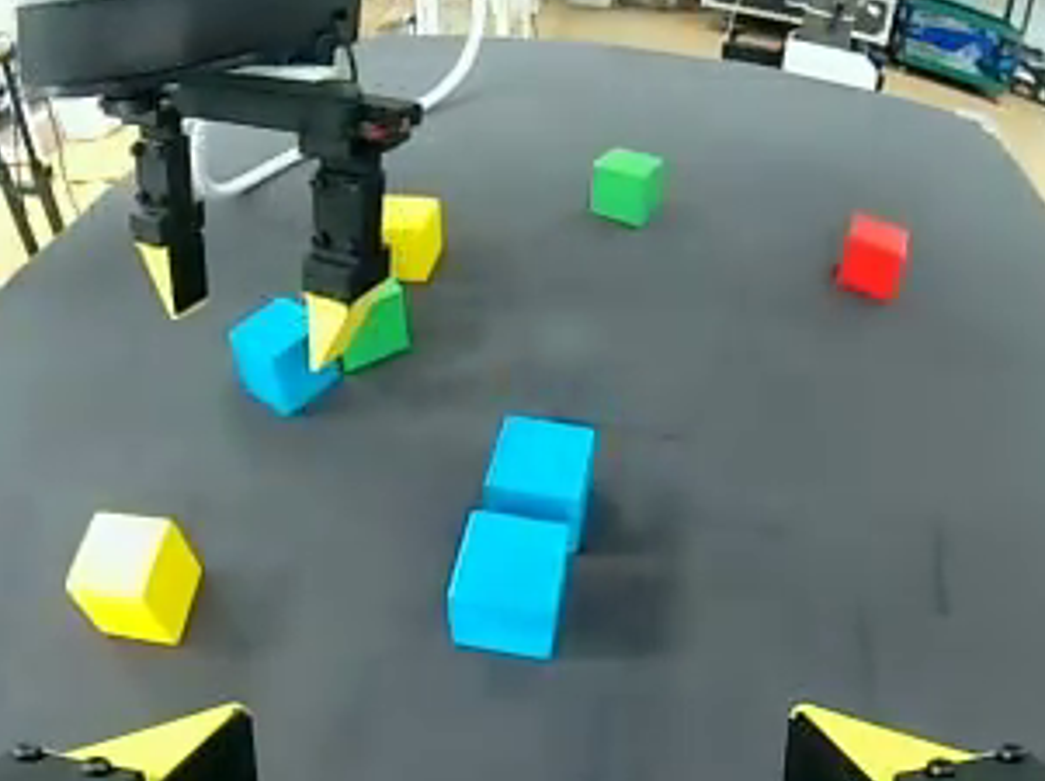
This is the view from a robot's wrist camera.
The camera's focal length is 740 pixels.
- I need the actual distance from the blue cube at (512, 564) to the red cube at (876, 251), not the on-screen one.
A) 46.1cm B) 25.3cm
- B
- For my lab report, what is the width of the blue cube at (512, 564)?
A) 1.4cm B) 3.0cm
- B
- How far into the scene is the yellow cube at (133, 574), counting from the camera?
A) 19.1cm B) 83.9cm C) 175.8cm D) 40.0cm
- A
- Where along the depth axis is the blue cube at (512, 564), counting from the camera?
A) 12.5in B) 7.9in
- B
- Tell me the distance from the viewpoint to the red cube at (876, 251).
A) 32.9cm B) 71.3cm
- A
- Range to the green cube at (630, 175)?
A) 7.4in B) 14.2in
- B
